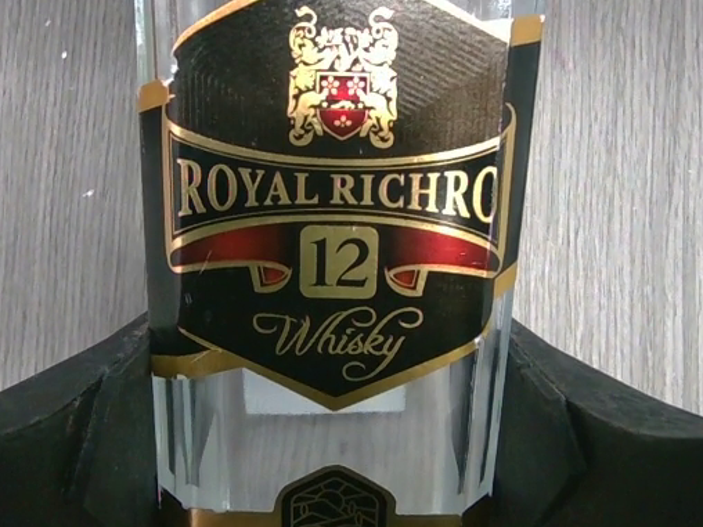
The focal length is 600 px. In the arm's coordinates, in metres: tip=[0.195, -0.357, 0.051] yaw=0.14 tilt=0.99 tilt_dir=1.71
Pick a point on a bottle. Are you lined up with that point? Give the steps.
Bottle: pixel (338, 180)
Where the gripper would land if lowered vertically: (327, 310)
Gap right in the picture ≈ 0.003 m
Gap up in the picture ≈ 0.019 m
Picture right, in the arm's axes = (cos(yaw), sin(yaw)) = (cos(0.14), sin(0.14)) = (0.990, 0.140)
Picture up, in the arm's axes = (-sin(yaw), cos(yaw)) = (-0.140, 0.990)
Move = gap right × picture right + gap up × picture up = 0.003 × (0.990, 0.140) + 0.019 × (-0.140, 0.990) = (0.000, 0.019) m
Target = tip + move = (0.195, -0.357) + (0.000, 0.019) = (0.195, -0.338) m
Distance to move = √(0.000² + 0.019²) = 0.019 m
Lined up (within 0.02 m)? 0.019 < 0.02, so yes
